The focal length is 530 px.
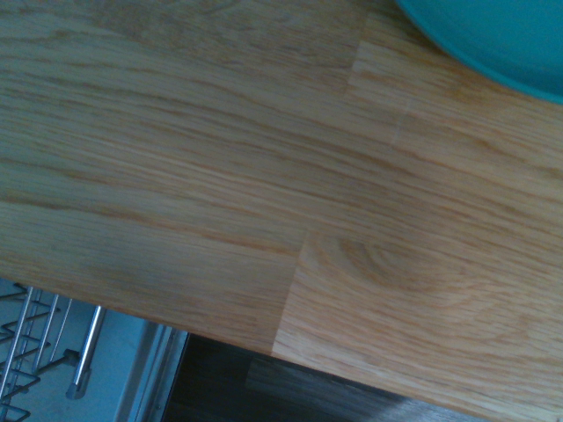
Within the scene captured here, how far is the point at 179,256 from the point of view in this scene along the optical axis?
199mm

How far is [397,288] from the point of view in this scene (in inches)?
7.90

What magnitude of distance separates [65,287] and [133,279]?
0.025 m

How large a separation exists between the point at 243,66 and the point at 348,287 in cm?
9.2

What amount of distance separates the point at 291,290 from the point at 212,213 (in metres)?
0.042

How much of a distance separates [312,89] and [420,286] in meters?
0.085

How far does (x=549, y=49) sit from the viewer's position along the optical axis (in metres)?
0.197

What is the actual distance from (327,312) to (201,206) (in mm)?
62

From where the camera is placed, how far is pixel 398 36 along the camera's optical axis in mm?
203

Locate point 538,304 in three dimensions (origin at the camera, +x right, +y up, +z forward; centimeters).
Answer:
(9.6, -3.7, 20.2)

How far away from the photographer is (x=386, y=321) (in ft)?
0.658

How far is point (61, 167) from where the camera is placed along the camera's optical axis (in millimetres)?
200

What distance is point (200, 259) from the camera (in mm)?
199

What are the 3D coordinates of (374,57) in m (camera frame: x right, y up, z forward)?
(0.035, 0.056, 0.202)

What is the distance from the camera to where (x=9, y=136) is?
200 mm

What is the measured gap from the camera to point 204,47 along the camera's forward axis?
202 millimetres

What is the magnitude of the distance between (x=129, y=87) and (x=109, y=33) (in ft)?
0.071

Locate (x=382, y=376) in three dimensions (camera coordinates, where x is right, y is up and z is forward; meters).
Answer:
(0.037, -0.064, 0.200)
